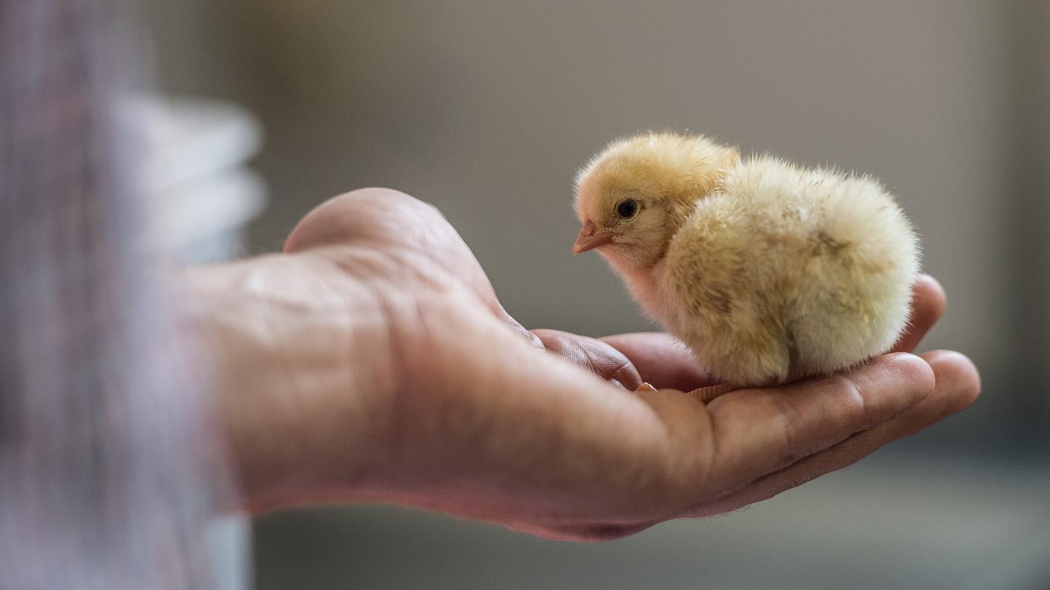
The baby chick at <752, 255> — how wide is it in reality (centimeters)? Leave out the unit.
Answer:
5
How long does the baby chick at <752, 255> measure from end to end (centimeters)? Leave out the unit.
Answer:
8
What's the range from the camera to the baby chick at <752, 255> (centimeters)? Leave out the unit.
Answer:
33
